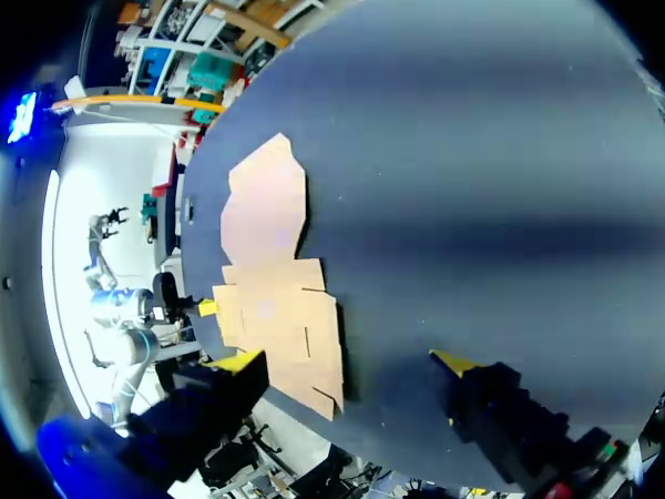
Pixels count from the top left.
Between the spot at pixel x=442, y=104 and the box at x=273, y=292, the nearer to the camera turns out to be the spot at pixel x=442, y=104.
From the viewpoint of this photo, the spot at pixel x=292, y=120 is 0.30 m away.
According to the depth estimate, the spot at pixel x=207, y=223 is 0.53 m from the camera.
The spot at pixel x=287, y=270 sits 0.30 m from the camera.
